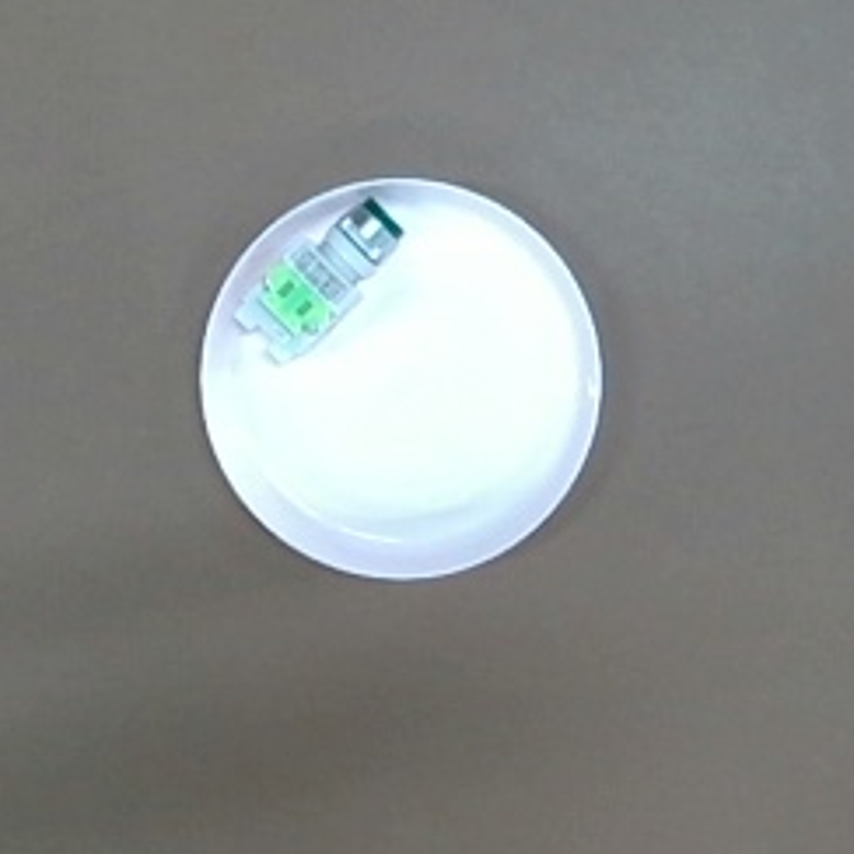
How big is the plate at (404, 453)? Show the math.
Actual size ≈ 18.5 cm
Edge pixels: (201, 379), (600, 379)
Apparent size = 600 - 201 = 399 px
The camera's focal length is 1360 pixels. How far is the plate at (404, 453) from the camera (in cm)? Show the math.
Depth = focal length × actual size / apparent size = 1360 × 18.5 / 399 = 63.1 cm
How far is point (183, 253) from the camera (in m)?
0.636
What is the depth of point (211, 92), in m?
0.629
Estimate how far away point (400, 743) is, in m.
0.656
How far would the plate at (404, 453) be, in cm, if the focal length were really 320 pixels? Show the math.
Depth = focal length × actual size / apparent size = 320 × 18.5 / 399 = 14.8 cm
